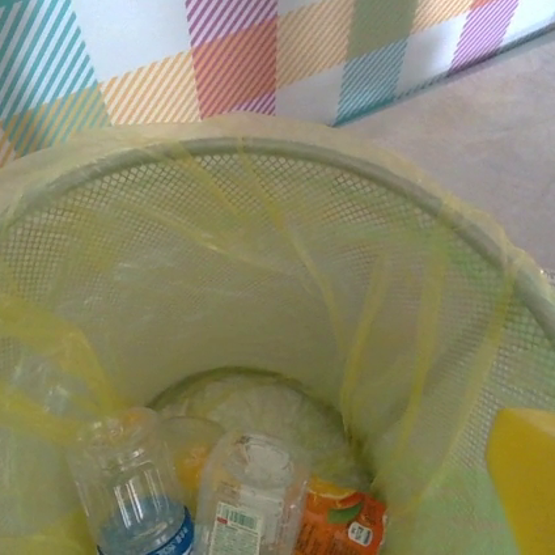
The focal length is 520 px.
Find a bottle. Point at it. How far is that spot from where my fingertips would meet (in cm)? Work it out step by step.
Where the fingertips would meet: at (229, 437), depth ≈ 9.3 cm
Bottle: at (121, 460), depth ≈ 33.2 cm
Forward = object depth - fingertip depth = 33.2 - 9.3 = 23.9 cm
Right of the fingertips ≈ -6.9 cm
Down from the fingertips ≈ 10.6 cm
Straight-line distance = √(forward² + right² + down²) = √(23.9² + (-6.9)² + 10.6²) = 27.0 cm
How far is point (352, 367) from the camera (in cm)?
33.4
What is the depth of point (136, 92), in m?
0.461
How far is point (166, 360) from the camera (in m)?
0.389
